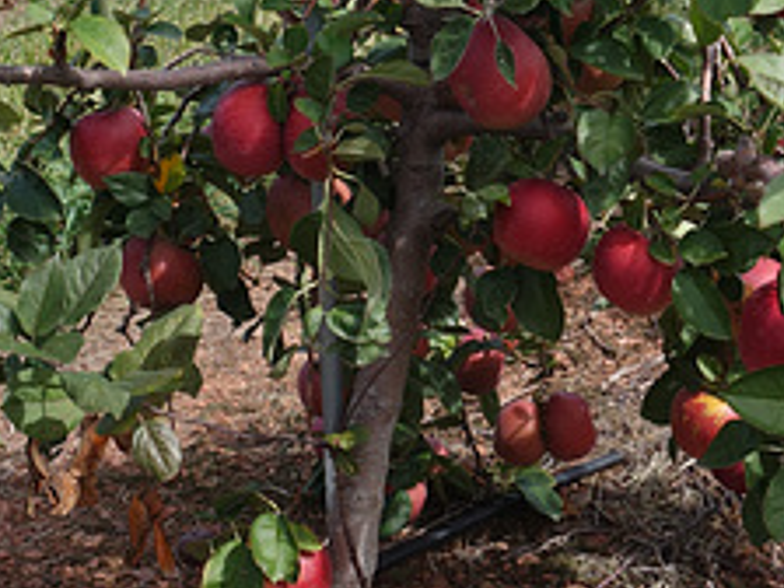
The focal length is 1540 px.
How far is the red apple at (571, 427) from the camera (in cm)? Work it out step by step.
Edges: (568, 392), (568, 464)
True span ~ 9.7 cm
Span in pixels = 464 - 392 = 72 px
Depth = focal length * true span / span in pixels = 1540 * 9.7 / 72 = 207.5 cm
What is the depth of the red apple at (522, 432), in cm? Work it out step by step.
Edges: (520, 397), (520, 468)
True span ~ 9.6 cm
Span in pixels = 468 - 397 = 71 px
Depth = focal length * true span / span in pixels = 1540 * 9.6 / 71 = 208.2 cm
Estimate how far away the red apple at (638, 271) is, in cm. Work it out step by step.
Edges: (631, 227), (631, 317)
True span ~ 8.0 cm
Span in pixels = 317 - 227 = 90 px
Depth = focal length * true span / span in pixels = 1540 * 8.0 / 90 = 136.9 cm
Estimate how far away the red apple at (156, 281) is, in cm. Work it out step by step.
Edges: (120, 277), (202, 277)
True span ~ 8.3 cm
Span in pixels = 202 - 120 = 82 px
Depth = focal length * true span / span in pixels = 1540 * 8.3 / 82 = 155.9 cm
